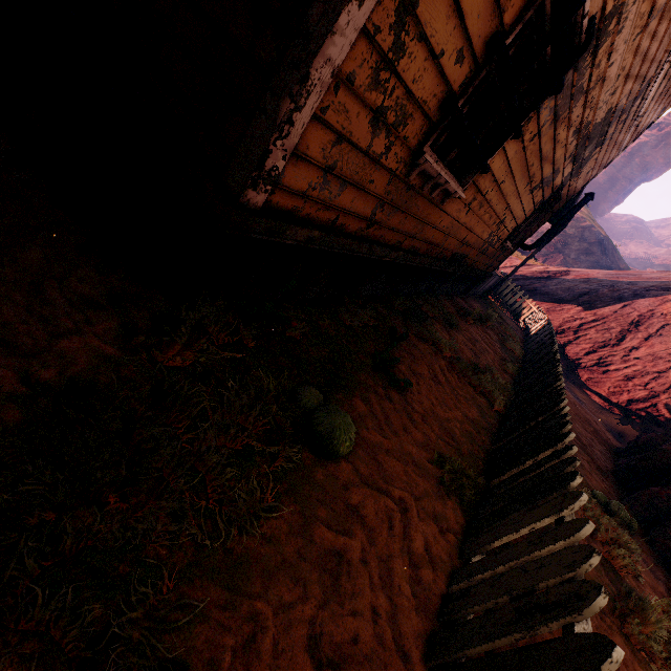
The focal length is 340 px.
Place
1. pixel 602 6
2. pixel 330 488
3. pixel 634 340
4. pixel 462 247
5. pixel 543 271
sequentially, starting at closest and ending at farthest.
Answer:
pixel 330 488
pixel 602 6
pixel 462 247
pixel 634 340
pixel 543 271

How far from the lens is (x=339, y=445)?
2.26 metres

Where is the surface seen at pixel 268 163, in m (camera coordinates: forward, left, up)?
(1.82, 0.36, 0.94)

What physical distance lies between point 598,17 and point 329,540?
4.60 m

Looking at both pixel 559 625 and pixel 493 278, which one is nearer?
pixel 559 625

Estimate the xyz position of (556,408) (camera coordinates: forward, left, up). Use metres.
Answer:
(3.76, -2.47, -0.82)

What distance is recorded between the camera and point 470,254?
662 centimetres

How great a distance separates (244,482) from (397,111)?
8.16ft

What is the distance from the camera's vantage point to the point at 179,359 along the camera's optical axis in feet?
6.69

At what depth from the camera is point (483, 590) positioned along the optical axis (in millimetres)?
1950

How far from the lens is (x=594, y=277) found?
1897 centimetres

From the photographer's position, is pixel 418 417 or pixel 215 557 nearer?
pixel 215 557

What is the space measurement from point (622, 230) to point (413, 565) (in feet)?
326

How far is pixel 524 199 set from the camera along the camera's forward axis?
600cm

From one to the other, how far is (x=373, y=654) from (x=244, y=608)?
0.75 meters

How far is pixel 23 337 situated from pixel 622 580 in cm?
598

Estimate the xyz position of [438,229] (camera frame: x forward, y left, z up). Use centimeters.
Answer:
(435, -134, 138)

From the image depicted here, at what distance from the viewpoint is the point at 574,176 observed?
713 centimetres

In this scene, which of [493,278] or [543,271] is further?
[543,271]

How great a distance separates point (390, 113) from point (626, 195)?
283ft

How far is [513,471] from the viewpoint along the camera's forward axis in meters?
3.13

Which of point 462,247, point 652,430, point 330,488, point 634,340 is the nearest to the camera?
point 330,488

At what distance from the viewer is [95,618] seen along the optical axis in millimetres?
1210
